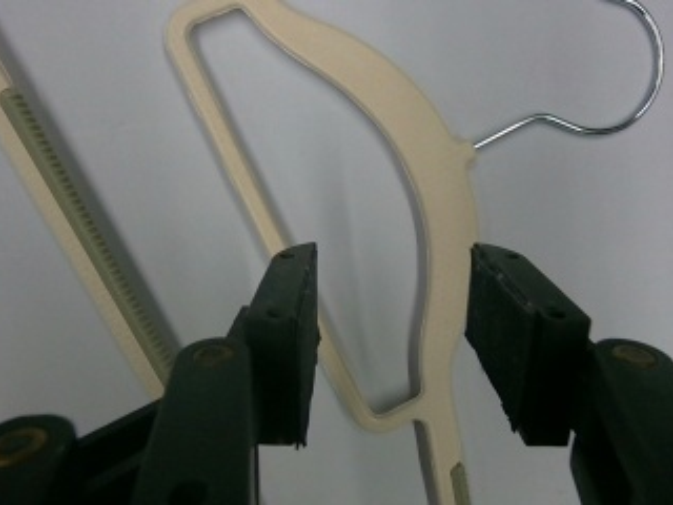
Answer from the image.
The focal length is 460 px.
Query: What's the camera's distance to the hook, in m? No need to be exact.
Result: 0.15 metres
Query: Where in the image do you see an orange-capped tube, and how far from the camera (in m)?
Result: Orange-capped tube not visible
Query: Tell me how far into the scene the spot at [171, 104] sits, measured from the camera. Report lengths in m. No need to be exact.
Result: 0.15 metres
